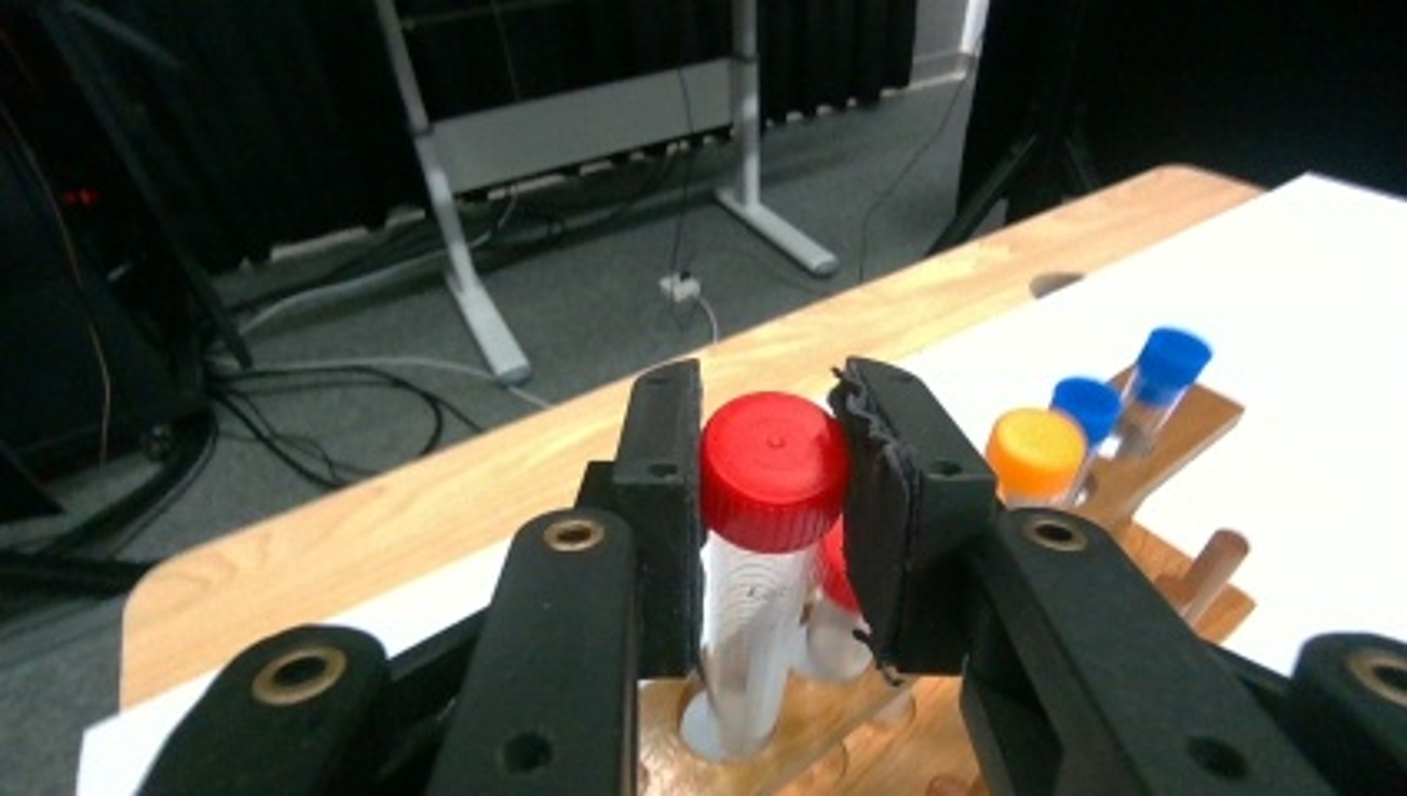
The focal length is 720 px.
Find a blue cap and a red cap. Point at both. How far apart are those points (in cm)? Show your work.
Blue cap: at (1176, 356), depth ≈ 19.7 cm
Red cap: at (774, 462), depth ≈ 9.1 cm
Gap in the image plane ≈ 12.3 cm
Depth gap = 19.7 - 9.1 = 10.6 cm
Straight-line distance = √(gap in the image plane² + depth gap²) = √(12.3² + 10.6²) = 16.2 cm
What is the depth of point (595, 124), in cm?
162.8
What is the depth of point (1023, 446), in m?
0.169
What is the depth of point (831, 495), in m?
0.090
